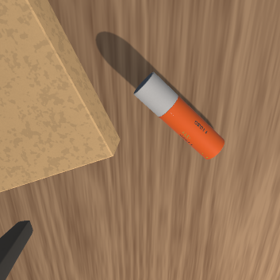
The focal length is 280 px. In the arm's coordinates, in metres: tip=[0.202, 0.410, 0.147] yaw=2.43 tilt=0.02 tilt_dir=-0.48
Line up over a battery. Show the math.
Battery: pixel (179, 115)
Spot straight below the gripper: (179, 126)
Offset right in the picture ≈ 0.000 m
Offset up in the picture ≈ 0.008 m
Picture right, in the arm's axes = (cos(yaw), sin(yaw)) = (cos(2.43), sin(2.43)) = (-0.757, 0.653)
Picture up, in the arm's axes = (-sin(yaw), cos(yaw)) = (-0.653, -0.757)
Move = offset right · picture right + offset up · picture up = 0.000 · (-0.757, 0.653) + 0.008 · (-0.653, -0.757) = (-0.005, -0.006) m
Target = tip + move = (0.202, 0.410) + (-0.005, -0.006) = (0.197, 0.404) m
Distance to move = √((-0.005)² + (-0.006)²) = 0.008 m
Already lined up (within 0.02 m)? 0.008 < 0.02, so yes
